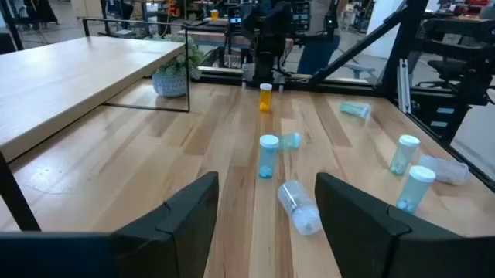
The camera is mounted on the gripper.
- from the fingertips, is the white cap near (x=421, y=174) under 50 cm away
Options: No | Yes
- Yes
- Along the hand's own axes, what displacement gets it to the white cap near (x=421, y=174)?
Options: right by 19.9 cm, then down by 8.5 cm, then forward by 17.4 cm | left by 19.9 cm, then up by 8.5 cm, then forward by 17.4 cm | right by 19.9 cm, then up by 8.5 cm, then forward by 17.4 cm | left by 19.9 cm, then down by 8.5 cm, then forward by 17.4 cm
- right by 19.9 cm, then down by 8.5 cm, then forward by 17.4 cm
